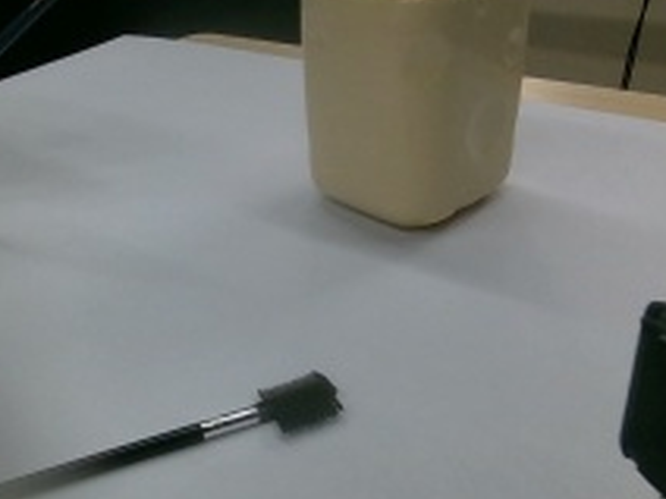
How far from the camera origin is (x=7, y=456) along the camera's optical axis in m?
0.220

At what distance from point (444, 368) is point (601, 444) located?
0.184 feet

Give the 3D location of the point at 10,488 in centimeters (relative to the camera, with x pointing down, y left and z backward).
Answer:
(7.8, 10.5, -20.8)

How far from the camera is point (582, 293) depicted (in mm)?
292

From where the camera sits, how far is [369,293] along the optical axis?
0.297m

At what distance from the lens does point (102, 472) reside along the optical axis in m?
0.213

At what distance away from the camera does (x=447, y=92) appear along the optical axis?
29.9 centimetres

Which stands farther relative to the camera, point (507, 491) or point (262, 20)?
point (262, 20)

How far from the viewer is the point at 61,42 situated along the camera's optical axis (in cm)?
96.6

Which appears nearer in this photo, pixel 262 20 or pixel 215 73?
pixel 215 73

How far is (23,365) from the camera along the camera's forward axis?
0.260m

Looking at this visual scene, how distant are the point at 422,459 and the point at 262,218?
17.3cm

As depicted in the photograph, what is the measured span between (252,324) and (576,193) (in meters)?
0.186

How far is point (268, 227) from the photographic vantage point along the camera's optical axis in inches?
13.68

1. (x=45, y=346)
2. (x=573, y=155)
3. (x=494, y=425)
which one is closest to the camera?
(x=494, y=425)

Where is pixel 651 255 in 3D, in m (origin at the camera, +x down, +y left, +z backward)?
(0.003, -0.134, -0.313)

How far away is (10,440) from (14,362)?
0.046 m
